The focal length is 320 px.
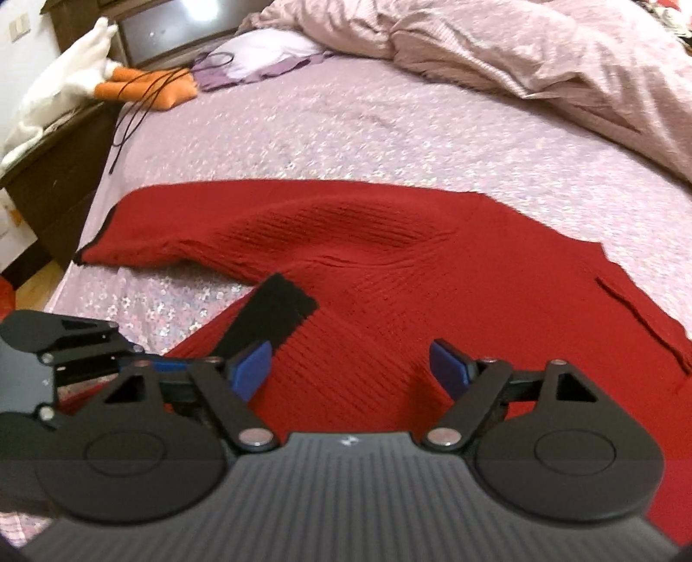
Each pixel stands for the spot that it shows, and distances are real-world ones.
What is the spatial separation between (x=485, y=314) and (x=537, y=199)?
0.561 ft

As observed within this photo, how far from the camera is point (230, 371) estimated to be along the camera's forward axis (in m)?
0.094

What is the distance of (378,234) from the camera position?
0.778 feet

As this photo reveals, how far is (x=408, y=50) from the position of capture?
0.533m

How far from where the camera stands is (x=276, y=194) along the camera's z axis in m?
0.280

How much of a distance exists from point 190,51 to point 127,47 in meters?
0.232

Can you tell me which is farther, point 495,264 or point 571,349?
point 495,264

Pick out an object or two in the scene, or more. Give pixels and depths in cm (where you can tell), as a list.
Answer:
- purple pillow (264, 48): 68.7 cm
- rumpled pink duvet (519, 52): 40.0 cm
- lilac floral sheet (346, 121): 41.9 cm
- dark nightstand (51, 173)

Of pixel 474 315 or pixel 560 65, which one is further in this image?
pixel 560 65

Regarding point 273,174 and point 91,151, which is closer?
point 273,174

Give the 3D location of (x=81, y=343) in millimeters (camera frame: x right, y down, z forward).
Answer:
(-160, 48, 137)

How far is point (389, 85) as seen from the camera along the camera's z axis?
0.520 m

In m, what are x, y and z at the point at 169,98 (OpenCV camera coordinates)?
(-0.407, -0.372, 0.570)

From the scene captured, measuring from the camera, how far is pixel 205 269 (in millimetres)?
249

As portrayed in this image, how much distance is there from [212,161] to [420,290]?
32.0 centimetres

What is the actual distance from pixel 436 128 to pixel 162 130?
0.488 m

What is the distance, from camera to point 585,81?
0.320 metres

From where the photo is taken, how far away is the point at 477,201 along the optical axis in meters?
0.258
